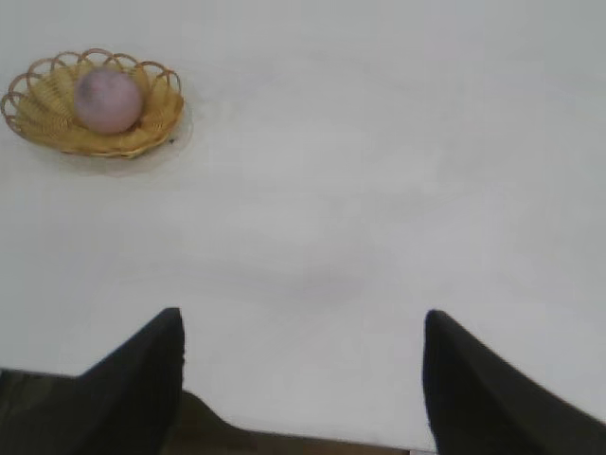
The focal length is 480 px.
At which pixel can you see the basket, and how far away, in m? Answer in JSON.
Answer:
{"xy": [38, 115], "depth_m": 0.490}

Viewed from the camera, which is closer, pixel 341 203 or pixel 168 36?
pixel 341 203

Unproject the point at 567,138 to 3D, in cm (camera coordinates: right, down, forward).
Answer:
(25.5, -7.7, 47.9)

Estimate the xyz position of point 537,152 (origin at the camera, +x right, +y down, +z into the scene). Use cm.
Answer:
(22.2, -6.3, 47.0)

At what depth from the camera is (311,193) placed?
1.479ft

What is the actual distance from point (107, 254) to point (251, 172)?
14.8cm

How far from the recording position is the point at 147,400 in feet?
0.31

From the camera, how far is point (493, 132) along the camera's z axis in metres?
0.48

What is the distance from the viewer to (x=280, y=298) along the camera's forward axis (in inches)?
15.64

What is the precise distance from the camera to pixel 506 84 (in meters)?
0.52

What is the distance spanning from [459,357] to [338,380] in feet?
0.92

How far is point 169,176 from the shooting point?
0.47 metres

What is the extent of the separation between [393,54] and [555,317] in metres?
0.32

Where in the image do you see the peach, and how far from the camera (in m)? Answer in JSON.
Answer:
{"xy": [108, 99], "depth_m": 0.458}

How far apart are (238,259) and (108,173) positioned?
162mm

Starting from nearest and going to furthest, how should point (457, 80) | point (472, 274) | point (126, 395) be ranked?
point (126, 395), point (472, 274), point (457, 80)

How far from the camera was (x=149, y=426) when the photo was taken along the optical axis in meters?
0.10

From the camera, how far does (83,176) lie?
470mm
